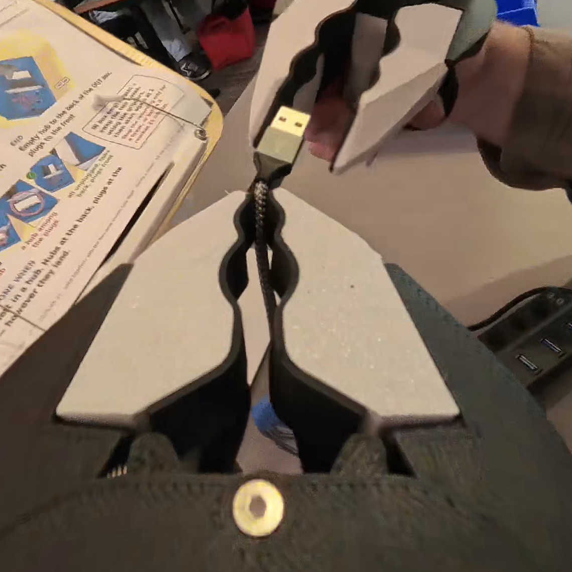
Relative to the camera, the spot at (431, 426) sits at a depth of 2.7 inches.
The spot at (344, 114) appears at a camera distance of 8.3 inches.
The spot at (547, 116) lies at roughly 10.1 inches from the camera.
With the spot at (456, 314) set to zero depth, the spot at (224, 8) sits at 83.2 inches.
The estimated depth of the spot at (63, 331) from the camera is 3.0 inches.
